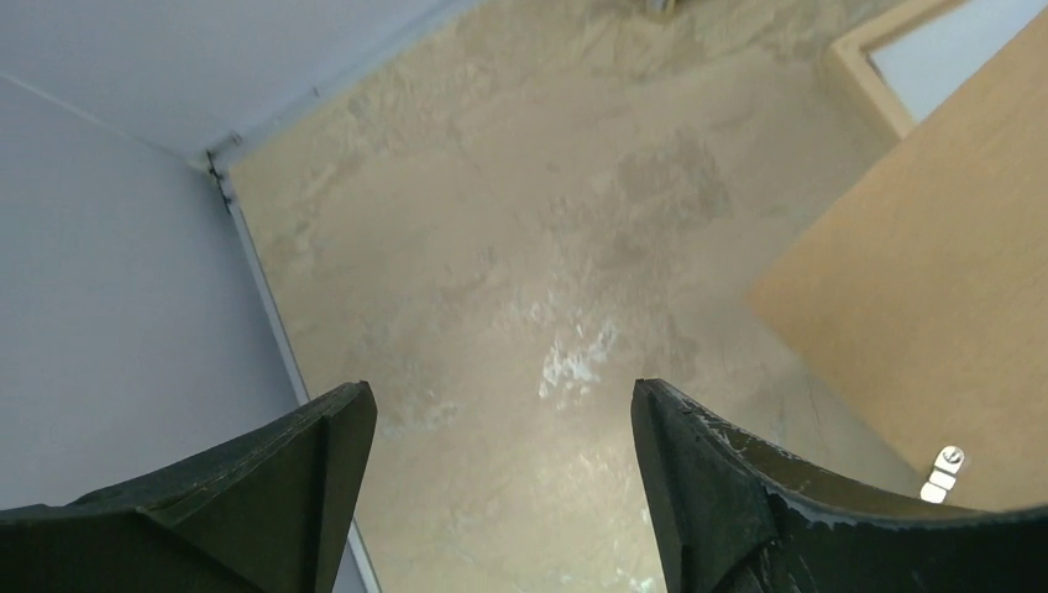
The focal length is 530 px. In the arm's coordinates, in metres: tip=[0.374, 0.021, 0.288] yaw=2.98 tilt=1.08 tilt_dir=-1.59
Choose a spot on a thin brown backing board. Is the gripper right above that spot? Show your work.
Thin brown backing board: at (904, 293)
Where the gripper would land: (612, 414)
Gap right in the image ≈ 0.135 m
Gap up in the image ≈ 0.040 m
Image right, in the arm's axes = (cos(yaw), sin(yaw)) = (cos(2.98), sin(2.98)) = (-0.987, 0.161)
Image up, in the arm's axes = (-sin(yaw), cos(yaw)) = (-0.161, -0.987)
Move = gap right · image right + gap up · image up = 0.135 · (-0.987, 0.161) + 0.040 · (-0.161, -0.987) = (-0.140, -0.018) m
Target = tip + move = (0.374, 0.021) + (-0.140, -0.018) = (0.234, 0.003) m
Distance to move = √((-0.140)² + (-0.018)²) = 0.141 m
Lined up (within 0.02 m)? 0.141 ≥ 0.02, so no
